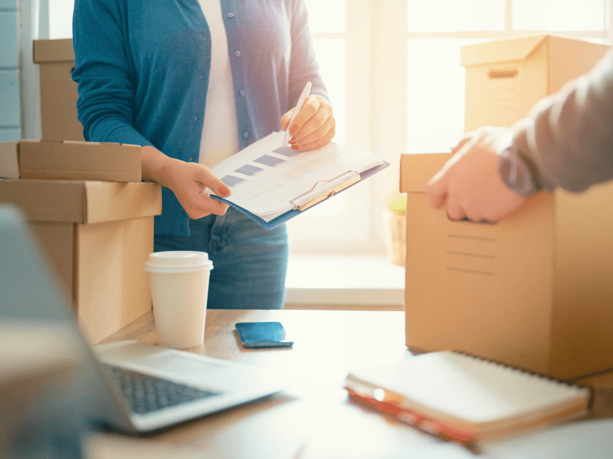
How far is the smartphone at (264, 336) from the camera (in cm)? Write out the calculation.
Edges: (242, 343), (292, 342)
Physical size across the view ≈ 7.4 cm
Size in the image = √((292 − 242)² + (343 − 342)²) = 50 px
Focal length ≈ 540 px
Distance from the camera = focal length × physical size / size in the image = 540 × 7.4 / 50 = 79.9 cm
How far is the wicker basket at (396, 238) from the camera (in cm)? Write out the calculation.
Edges: (394, 213), (394, 264)
Physical size across the view ≈ 18.6 cm
Size in the image = 264 − 213 = 51 px
Distance from the camera = focal length × physical size / size in the image = 540 × 18.6 / 51 = 196.9 cm
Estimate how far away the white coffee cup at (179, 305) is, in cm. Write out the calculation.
Edges: (179, 250), (179, 348)
Physical size across the view ≈ 13.0 cm
Size in the image = 348 − 250 = 98 px
Distance from the camera = focal length × physical size / size in the image = 540 × 13.0 / 98 = 71.6 cm
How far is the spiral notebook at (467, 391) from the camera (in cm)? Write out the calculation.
Edges: (346, 378), (588, 403)
Physical size across the view ≈ 22.5 cm
Size in the image = √((588 − 346)² + (403 − 378)²) = 243 px
Distance from the camera = focal length × physical size / size in the image = 540 × 22.5 / 243 = 50.0 cm
